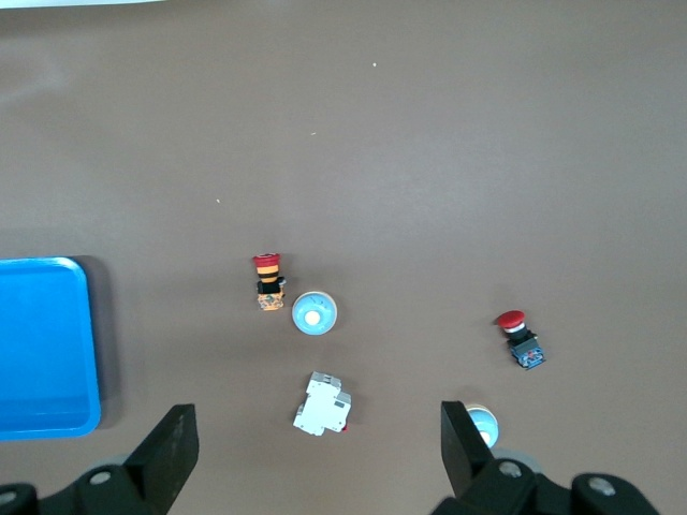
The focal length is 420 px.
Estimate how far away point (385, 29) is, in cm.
57.5
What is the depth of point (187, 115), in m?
0.590
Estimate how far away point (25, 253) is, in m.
0.610
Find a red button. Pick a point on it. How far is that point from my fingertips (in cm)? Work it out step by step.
Where the fingertips would meet: pixel (318, 410), depth ≈ 16.4 cm
Red button: pixel (511, 319), depth ≈ 58.2 cm
Ahead = object depth - fingertip depth = 58.2 - 16.4 = 41.8 cm
Right of the fingertips ≈ 24.4 cm
Down from the fingertips ≈ 2.5 cm
Distance = sqrt(ahead^2 + right^2 + down^2) = sqrt(41.8^2 + 24.4^2 + 2.5^2) = 48.5 cm
